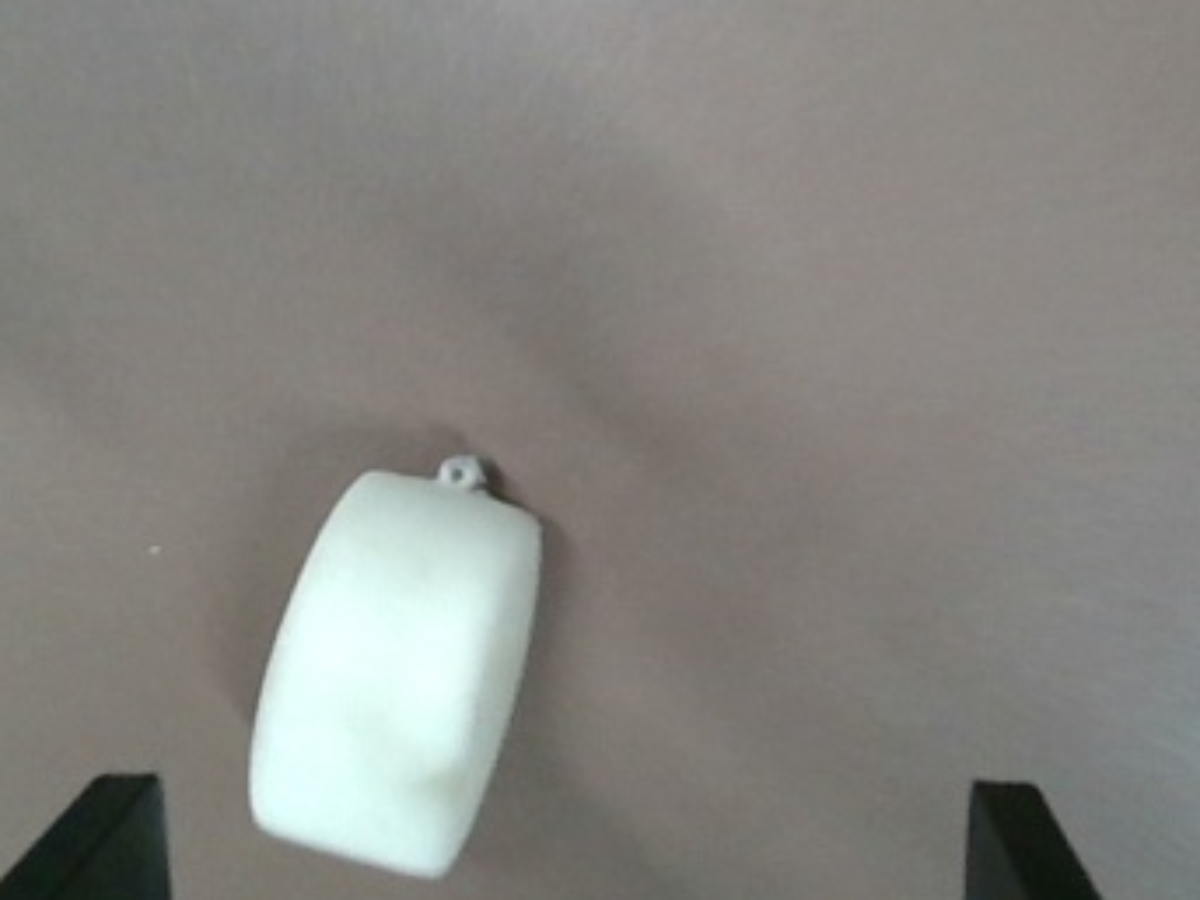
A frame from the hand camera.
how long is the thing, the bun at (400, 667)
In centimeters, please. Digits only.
6.8
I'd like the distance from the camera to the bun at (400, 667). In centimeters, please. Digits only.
20.2
